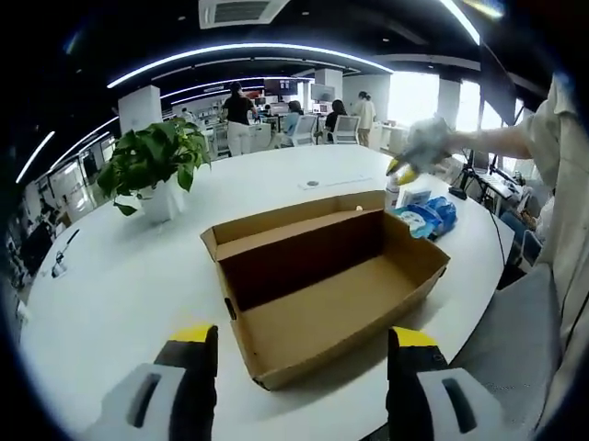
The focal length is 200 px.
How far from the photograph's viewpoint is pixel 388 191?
42.1 cm

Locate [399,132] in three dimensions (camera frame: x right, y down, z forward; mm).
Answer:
(2287, -2545, 3700)

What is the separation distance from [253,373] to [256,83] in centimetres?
716.4

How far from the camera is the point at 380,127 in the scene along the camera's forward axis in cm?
343.1

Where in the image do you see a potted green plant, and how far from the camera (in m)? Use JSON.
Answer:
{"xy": [152, 161], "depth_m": 0.322}

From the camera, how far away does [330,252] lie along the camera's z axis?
313mm

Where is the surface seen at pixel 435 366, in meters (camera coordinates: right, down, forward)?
(0.060, 0.057, 0.058)

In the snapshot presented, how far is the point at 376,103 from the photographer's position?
4.203 meters

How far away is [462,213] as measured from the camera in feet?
1.716

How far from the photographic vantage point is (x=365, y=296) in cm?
28.7

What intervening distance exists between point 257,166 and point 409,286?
2.449ft

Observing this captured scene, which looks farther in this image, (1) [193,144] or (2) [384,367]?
(1) [193,144]

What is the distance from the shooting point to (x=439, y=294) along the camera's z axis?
28.1 cm

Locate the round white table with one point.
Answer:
(100,276)

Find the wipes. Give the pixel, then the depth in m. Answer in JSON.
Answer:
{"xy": [423, 216], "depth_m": 0.407}

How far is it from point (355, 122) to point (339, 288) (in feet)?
10.612

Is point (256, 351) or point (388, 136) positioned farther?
point (388, 136)

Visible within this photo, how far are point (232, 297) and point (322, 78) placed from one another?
6416mm

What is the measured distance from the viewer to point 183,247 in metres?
0.380

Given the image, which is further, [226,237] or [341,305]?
[226,237]

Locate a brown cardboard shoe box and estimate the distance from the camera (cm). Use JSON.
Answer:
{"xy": [322, 295], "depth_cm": 29.2}
